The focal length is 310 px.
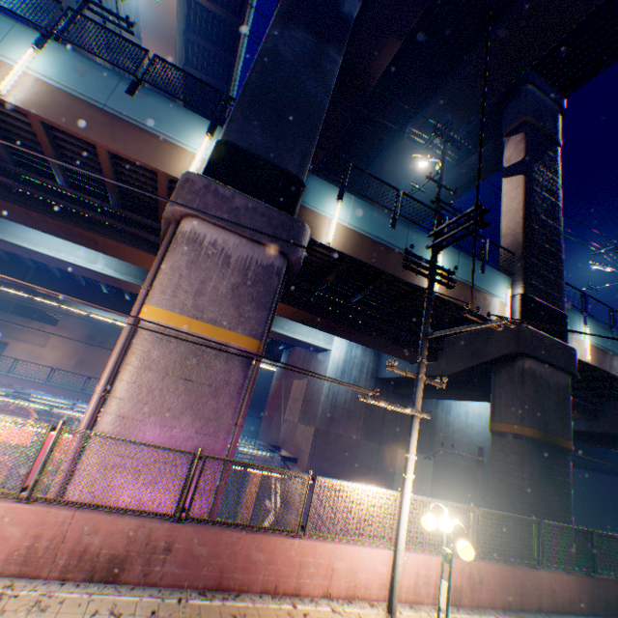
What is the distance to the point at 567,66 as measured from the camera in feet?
59.7

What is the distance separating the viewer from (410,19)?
54.3 feet

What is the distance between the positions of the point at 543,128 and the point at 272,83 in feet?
53.9

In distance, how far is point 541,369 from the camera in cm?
1312

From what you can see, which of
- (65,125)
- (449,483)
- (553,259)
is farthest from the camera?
(449,483)

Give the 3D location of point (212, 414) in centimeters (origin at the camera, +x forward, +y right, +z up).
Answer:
(793, -247, -271)

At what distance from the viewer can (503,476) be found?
1205 cm

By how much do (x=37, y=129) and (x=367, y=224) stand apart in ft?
35.8

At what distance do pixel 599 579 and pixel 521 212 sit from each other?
14.6 m

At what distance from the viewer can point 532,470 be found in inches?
462

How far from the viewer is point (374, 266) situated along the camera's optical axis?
11875 mm

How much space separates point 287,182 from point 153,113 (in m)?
4.70

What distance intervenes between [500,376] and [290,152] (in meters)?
12.6

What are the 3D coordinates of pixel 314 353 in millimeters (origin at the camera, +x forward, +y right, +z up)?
(22797, 392, -3313)

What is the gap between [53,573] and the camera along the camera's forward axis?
501cm

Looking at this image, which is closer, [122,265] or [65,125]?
[65,125]

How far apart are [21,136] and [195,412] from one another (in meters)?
10.7

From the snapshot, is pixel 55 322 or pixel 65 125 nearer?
pixel 65 125

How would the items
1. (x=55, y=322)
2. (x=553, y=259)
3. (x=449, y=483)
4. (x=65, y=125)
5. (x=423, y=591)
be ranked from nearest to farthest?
1. (x=423, y=591)
2. (x=65, y=125)
3. (x=553, y=259)
4. (x=449, y=483)
5. (x=55, y=322)

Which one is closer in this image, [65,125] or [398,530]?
[398,530]

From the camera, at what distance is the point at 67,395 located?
78.6 feet

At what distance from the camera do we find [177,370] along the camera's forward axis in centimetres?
784

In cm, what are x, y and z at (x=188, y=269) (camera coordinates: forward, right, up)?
(845, -329, 107)
